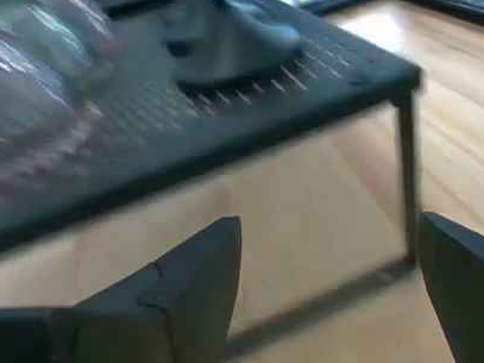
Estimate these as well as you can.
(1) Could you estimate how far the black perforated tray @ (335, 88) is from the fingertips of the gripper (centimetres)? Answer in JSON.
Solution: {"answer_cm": 6.0}
